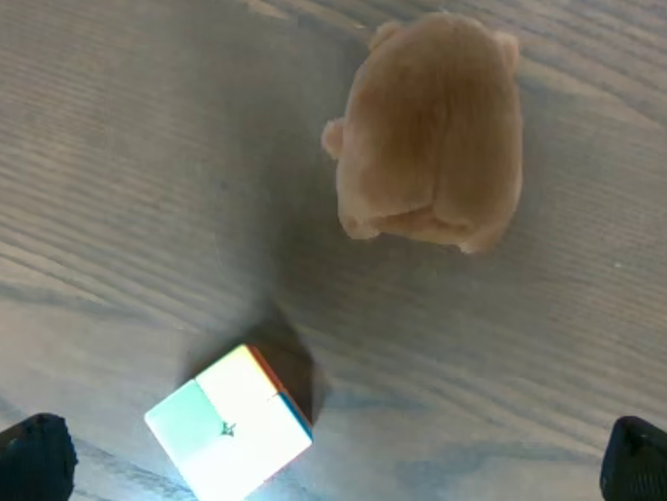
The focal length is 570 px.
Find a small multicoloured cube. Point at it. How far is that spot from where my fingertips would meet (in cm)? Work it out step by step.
Where the fingertips would meet: at (324, 446), depth ≈ 9.5 cm
Small multicoloured cube: at (231, 429), depth ≈ 22.4 cm
Ahead = object depth − fingertip depth = 22.4 − 9.5 = 12.9 cm
Right of the fingertips ≈ -3.9 cm
Down from the fingertips ≈ 3.9 cm
Distance = √(ahead² + right² + down²) = √(12.9² + (-3.9)² + 3.9²) = 14.0 cm
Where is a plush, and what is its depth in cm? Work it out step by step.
Position in the image: (423, 143)
Edges: (419, 240), (425, 17)
Span in the image = √((425 − 419)² + (240 − 17)²) = 223 px
True span ≈ 9.8 cm
Depth = focal length × true span / span in the image = 570 × 9.8 / 223 = 25.0 cm
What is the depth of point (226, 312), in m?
0.285
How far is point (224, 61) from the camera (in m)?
0.314
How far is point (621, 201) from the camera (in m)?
0.305
